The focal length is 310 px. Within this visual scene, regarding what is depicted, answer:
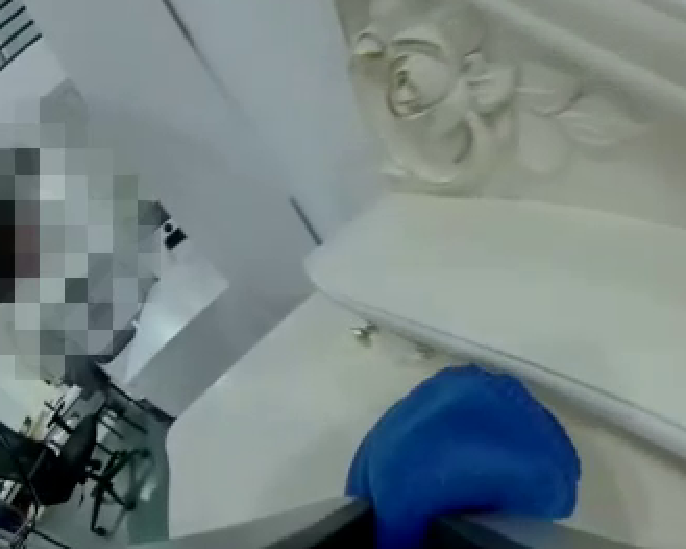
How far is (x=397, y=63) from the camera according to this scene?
0.677ft

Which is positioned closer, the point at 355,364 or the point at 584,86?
the point at 584,86

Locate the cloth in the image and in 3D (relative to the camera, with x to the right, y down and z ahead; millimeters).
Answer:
[463, 445], at (38, 53, 84)

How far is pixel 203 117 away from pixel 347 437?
2.348ft

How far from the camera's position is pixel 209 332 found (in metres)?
0.762

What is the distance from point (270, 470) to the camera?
0.831ft

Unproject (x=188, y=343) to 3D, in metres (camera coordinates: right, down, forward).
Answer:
(-0.385, 0.156, 0.742)

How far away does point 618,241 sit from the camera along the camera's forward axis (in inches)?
5.35

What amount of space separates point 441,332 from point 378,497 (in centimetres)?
9.2

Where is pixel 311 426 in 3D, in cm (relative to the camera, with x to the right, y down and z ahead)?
(-3.2, 14.0, 27.0)

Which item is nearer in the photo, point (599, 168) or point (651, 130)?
point (651, 130)

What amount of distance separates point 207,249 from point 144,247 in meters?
1.449

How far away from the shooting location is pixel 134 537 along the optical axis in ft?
4.333

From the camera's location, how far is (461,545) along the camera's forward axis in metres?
0.059

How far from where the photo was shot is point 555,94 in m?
0.145

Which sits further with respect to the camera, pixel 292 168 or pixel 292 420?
pixel 292 168

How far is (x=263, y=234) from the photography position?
782 mm

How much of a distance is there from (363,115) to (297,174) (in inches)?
16.13
